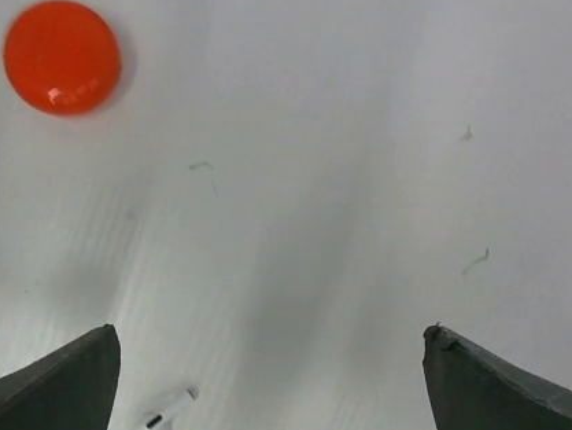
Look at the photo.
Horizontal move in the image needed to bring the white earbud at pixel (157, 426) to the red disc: left.
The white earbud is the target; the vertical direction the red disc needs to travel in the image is down.
